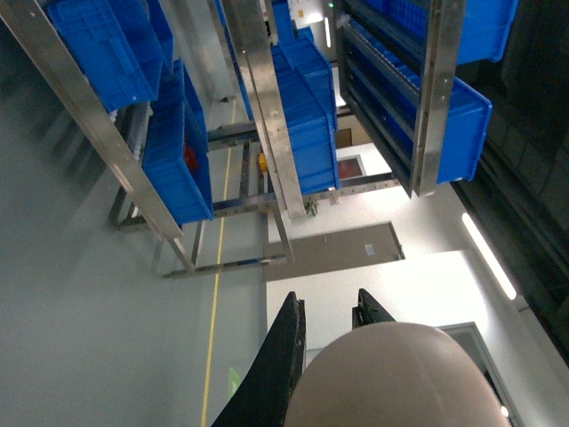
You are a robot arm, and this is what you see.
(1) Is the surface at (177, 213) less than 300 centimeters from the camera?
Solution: yep
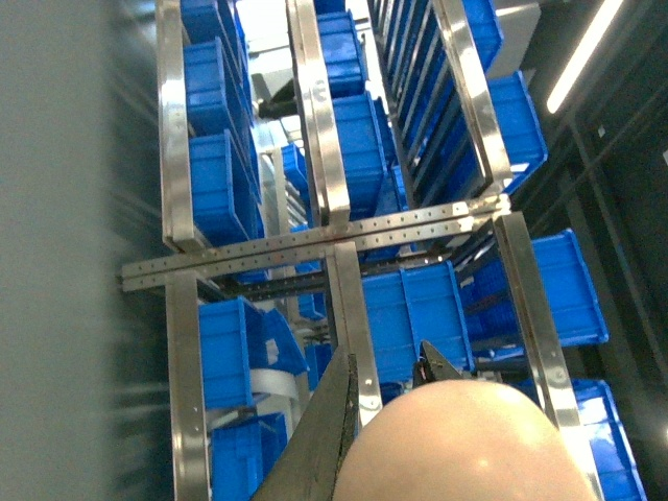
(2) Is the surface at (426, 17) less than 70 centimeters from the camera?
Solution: nope
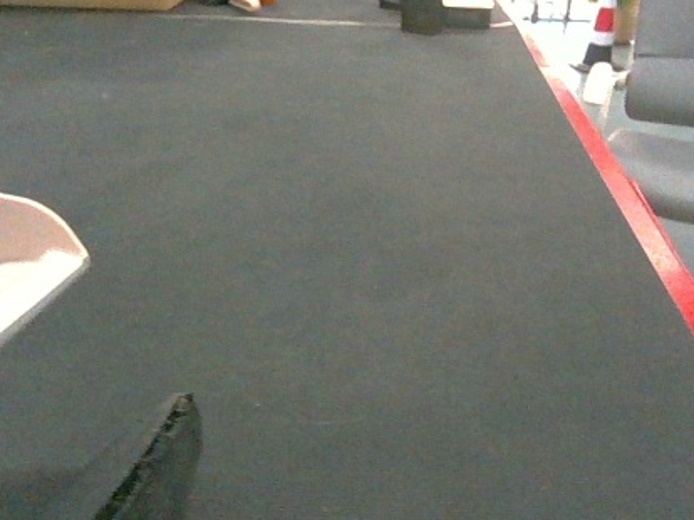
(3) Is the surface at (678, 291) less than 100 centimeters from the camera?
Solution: yep
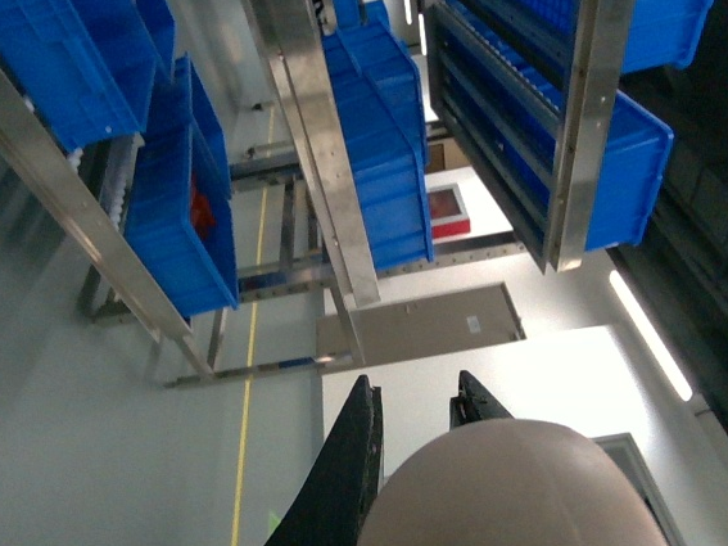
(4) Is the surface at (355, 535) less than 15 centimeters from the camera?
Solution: yep
